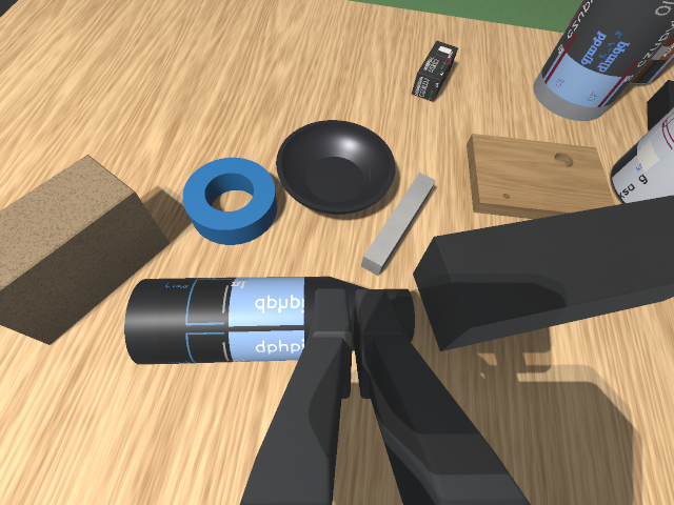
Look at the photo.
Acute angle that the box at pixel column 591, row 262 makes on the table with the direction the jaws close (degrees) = 12
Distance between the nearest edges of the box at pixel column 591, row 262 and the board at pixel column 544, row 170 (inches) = 0.3
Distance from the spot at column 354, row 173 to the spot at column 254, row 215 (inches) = 3.4
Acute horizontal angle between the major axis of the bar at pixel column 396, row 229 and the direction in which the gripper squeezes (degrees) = 58
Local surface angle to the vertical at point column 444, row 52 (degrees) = 90
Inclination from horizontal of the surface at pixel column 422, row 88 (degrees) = 90
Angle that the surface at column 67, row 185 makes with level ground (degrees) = 0
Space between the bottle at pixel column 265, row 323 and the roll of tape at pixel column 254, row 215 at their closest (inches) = 1.4
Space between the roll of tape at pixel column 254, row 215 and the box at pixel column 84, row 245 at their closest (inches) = 0.7
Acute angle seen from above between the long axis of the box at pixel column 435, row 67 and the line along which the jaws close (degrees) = 64
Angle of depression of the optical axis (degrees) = 61
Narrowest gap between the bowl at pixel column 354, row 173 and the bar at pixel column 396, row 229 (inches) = 0.4
